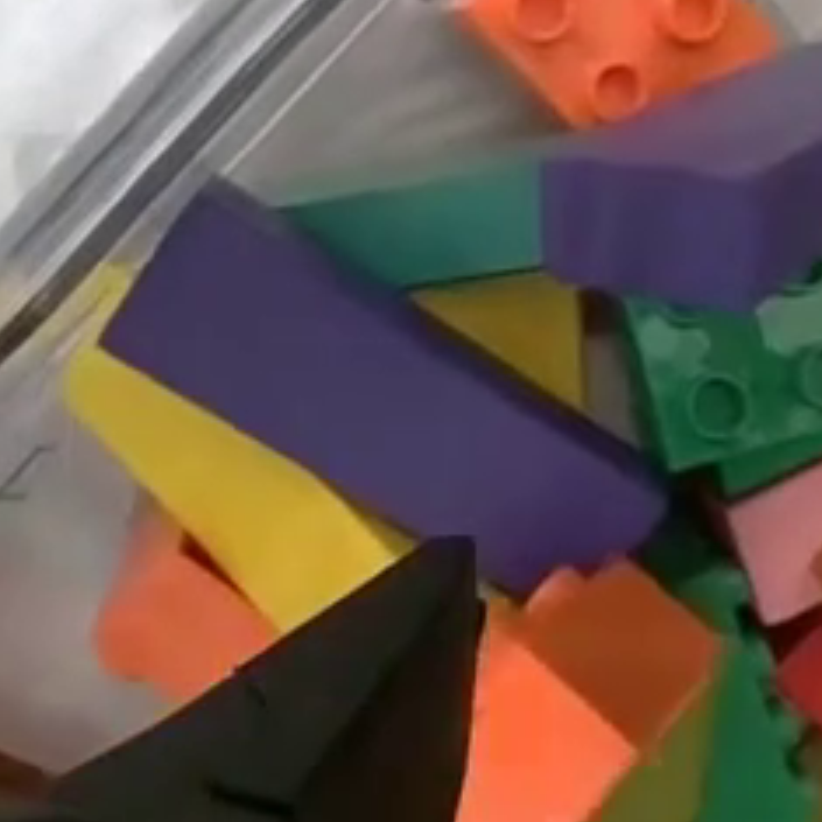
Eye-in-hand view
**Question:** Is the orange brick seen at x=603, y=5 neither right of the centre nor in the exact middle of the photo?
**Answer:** no

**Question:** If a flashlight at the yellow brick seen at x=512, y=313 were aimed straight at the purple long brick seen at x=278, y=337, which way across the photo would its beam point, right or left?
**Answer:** left

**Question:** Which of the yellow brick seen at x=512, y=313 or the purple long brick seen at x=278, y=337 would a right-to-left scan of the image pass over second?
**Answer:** the purple long brick

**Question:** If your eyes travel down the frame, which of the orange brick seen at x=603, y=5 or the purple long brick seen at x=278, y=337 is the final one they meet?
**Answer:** the purple long brick

